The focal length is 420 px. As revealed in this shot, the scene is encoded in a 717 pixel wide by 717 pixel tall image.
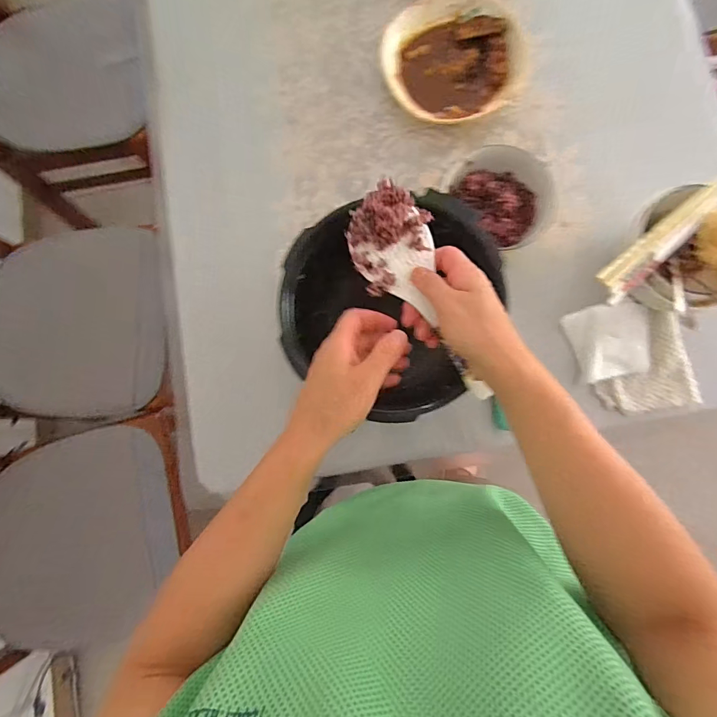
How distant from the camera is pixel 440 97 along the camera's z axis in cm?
60.1

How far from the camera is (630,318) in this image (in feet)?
1.758

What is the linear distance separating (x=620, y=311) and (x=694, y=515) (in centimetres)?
148.2

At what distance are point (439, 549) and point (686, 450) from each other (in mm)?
1678

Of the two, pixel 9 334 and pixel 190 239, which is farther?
pixel 9 334

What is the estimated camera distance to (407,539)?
0.349m

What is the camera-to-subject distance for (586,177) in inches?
22.75

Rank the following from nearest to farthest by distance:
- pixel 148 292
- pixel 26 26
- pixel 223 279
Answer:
pixel 223 279
pixel 148 292
pixel 26 26

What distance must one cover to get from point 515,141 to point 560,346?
296mm

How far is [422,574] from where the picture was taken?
29.7 centimetres

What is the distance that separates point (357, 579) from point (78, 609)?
1.062m

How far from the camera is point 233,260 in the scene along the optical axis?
1.974ft

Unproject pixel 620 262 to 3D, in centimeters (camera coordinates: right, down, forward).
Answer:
(29.4, -10.8, 47.5)

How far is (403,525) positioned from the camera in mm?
372

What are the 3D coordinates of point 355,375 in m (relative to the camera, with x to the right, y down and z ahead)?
(-0.002, 0.013, 0.323)

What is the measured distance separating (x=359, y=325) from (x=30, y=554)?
1030 mm

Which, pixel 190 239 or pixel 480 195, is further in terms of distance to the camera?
pixel 190 239

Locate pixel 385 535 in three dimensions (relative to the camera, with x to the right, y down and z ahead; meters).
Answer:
(0.023, 0.150, 0.359)

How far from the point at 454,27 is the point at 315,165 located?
282 mm

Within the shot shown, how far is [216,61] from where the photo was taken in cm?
64.3

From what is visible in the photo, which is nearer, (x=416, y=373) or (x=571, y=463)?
(x=571, y=463)

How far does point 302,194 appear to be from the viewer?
0.613 meters

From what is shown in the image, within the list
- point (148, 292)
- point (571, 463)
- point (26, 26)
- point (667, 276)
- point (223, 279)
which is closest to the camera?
point (571, 463)
